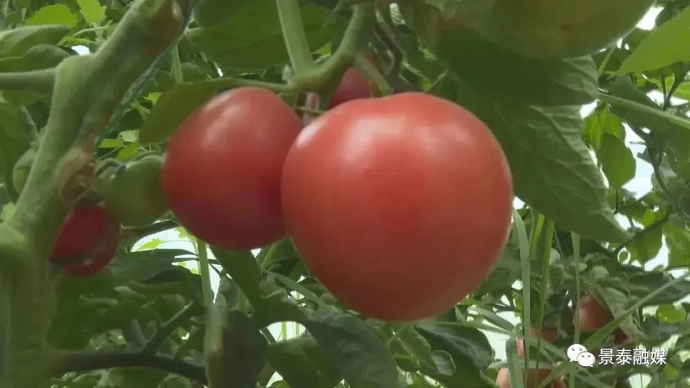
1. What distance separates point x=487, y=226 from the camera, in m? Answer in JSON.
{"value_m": 0.406}
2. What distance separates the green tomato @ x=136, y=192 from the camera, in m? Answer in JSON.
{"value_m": 0.479}
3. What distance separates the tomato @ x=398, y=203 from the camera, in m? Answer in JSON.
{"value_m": 0.396}
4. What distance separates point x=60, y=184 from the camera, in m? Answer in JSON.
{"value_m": 0.427}
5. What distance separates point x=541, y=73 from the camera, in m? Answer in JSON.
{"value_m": 0.453}
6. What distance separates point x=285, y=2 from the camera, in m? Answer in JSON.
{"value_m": 0.451}
